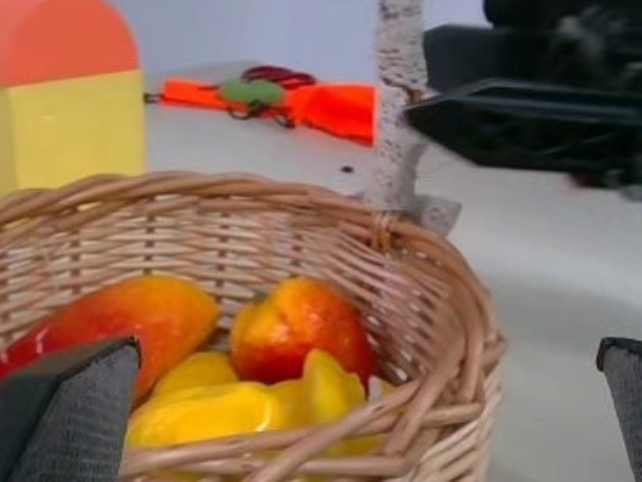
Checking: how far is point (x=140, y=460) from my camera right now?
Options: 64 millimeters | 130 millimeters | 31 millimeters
130 millimeters
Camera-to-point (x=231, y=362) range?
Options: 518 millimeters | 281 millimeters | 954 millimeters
281 millimeters
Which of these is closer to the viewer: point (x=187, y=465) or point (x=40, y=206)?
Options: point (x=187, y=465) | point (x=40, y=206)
point (x=187, y=465)
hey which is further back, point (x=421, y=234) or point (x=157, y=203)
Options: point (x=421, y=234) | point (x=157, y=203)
point (x=157, y=203)
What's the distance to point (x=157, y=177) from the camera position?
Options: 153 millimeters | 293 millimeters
293 millimeters
